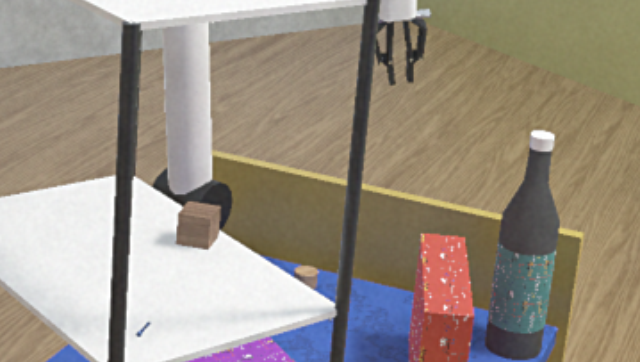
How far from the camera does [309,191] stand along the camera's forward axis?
2047 mm

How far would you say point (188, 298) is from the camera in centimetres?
127.0

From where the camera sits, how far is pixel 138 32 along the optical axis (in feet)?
3.372

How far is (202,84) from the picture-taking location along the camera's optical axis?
5.700 ft

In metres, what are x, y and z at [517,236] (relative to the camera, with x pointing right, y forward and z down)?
(0.252, 1.780, 0.071)

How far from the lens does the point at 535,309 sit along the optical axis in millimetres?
1815

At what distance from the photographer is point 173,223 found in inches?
55.93

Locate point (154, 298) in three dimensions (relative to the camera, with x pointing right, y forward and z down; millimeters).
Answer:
(-147, 1265, 104)

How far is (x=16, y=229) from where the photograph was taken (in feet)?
4.524

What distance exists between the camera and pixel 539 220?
1.771 metres
